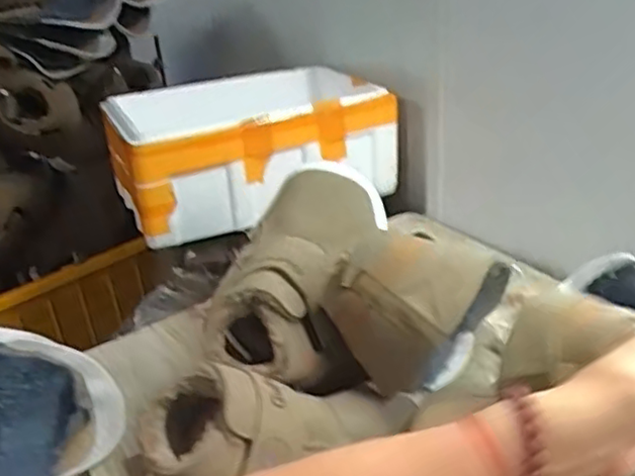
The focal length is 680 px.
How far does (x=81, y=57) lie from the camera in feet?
4.12

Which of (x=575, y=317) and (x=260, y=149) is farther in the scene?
(x=260, y=149)

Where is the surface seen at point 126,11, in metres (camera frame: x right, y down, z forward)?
(-0.364, -0.433, 1.281)

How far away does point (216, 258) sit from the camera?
3.519 ft

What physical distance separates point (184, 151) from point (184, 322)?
0.24 metres

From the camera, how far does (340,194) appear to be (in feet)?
2.41

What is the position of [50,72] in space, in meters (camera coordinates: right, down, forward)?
(-0.513, -0.318, 1.282)

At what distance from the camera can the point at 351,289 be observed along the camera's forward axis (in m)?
0.58

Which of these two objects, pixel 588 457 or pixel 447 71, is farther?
pixel 447 71

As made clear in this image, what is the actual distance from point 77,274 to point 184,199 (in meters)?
0.56

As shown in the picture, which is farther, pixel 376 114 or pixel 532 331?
pixel 376 114

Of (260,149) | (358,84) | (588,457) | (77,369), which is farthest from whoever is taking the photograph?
(358,84)

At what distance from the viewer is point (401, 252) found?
577 millimetres

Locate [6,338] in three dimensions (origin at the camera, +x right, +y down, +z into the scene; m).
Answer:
(-0.340, 0.110, 0.733)

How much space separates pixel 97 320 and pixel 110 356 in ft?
2.25

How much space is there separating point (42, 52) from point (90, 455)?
82.7 centimetres

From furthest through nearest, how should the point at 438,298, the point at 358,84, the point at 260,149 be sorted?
the point at 358,84 → the point at 260,149 → the point at 438,298

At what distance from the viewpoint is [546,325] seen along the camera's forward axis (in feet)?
1.57

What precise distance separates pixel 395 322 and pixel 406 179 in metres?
0.55

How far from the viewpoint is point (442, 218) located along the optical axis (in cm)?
108.5

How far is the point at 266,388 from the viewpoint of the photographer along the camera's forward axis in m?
0.53

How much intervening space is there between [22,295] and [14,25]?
52.3 centimetres

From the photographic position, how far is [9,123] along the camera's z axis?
117.0 cm
